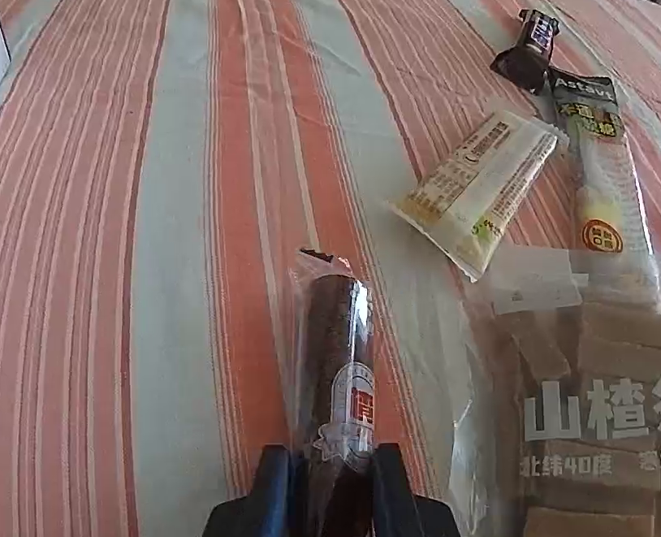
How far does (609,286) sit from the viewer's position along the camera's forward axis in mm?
151

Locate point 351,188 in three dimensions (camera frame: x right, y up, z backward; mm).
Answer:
(8, 31, -188)

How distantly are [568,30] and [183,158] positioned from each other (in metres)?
0.310

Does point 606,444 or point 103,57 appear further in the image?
point 103,57

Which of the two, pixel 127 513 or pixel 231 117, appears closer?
pixel 127 513

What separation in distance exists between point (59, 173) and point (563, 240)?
20.7 cm

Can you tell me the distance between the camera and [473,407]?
14.2cm

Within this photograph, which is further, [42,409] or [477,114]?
[477,114]

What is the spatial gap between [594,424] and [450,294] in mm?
65

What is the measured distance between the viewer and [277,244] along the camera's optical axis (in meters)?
0.169

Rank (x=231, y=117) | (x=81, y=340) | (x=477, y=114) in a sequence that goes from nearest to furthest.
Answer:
(x=81, y=340) < (x=231, y=117) < (x=477, y=114)

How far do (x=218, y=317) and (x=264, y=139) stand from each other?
0.084 meters

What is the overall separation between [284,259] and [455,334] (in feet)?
0.199

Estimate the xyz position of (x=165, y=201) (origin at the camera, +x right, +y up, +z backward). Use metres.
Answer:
(-0.060, 0.025, -0.176)

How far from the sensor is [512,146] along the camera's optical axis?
0.631ft

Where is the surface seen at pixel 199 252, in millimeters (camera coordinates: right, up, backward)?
(-44, 6, -164)

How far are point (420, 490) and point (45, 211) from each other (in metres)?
0.164

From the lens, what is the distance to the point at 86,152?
18.8 cm

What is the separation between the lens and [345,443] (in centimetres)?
11.0

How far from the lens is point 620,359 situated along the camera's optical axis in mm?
125

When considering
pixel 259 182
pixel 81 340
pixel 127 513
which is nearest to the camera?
pixel 127 513

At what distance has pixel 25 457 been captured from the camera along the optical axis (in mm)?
117

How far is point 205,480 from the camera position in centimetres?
12.1
